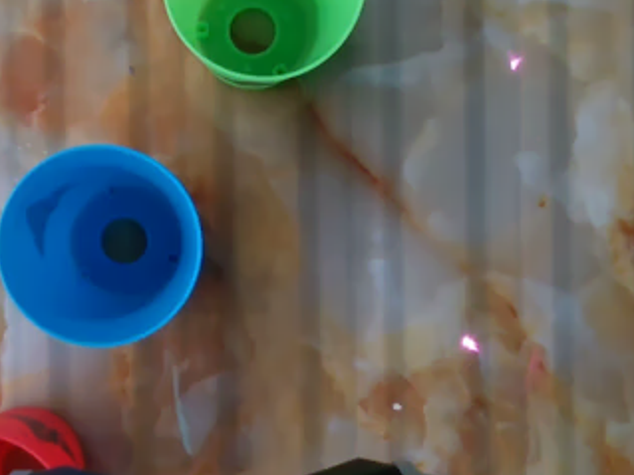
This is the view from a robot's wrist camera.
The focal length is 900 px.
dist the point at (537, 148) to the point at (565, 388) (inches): 4.5
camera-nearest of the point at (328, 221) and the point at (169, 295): point at (169, 295)
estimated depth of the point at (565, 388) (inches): 17.2
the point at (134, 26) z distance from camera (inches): 16.2
